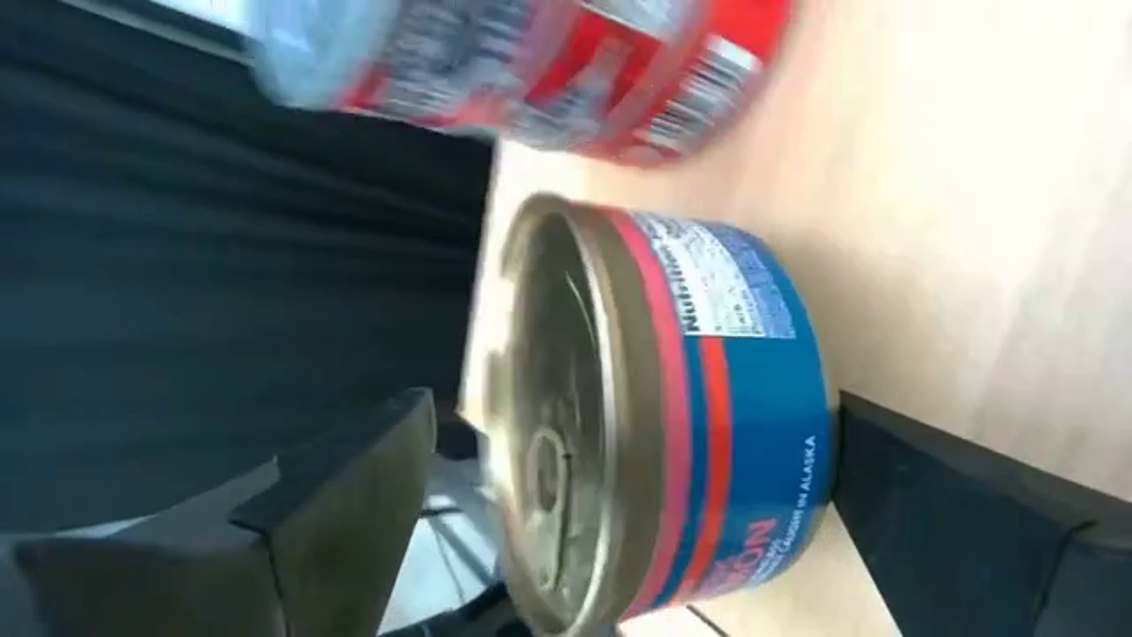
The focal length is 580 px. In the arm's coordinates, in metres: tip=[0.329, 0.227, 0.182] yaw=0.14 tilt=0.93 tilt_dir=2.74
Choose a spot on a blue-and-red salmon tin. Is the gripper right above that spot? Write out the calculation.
Blue-and-red salmon tin: pixel (664, 416)
Going straight down, the gripper lands at: (623, 423)
Offset right in the image ~ 0.025 m
Offset up in the image ~ 0.004 m
Image right, in the arm's axes = (cos(yaw), sin(yaw)) = (cos(0.14), sin(0.14)) = (0.990, 0.140)
Image up, in the arm's axes = (-sin(yaw), cos(yaw)) = (-0.140, 0.990)
Move = offset right * image right + offset up * image up = 0.025 * (0.990, 0.140) + 0.004 * (-0.140, 0.990) = (0.024, 0.007) m
Target = tip + move = (0.329, 0.227) + (0.024, 0.007) = (0.353, 0.234) m
Distance to move = sqrt(0.024**2 + 0.007**2) = 0.025 m
Lined up (within 0.02 m)? 0.025 >= 0.02, so no
